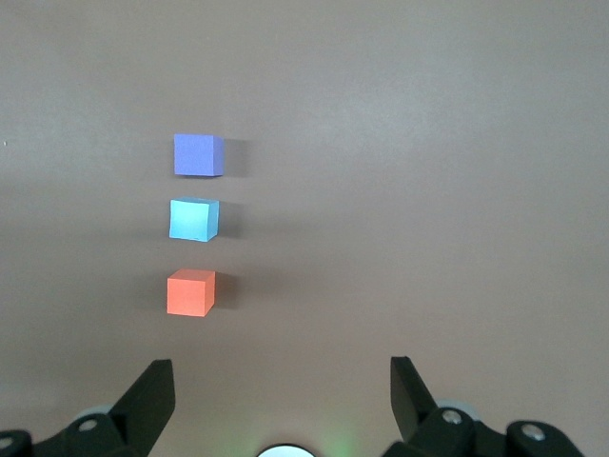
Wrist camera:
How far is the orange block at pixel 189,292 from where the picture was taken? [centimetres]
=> 58.7
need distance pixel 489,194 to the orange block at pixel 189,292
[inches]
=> 20.2
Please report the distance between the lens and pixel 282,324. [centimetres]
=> 65.7
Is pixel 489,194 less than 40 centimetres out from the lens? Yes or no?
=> No.
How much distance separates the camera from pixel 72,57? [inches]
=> 23.0
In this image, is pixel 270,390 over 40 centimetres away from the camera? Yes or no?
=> Yes.
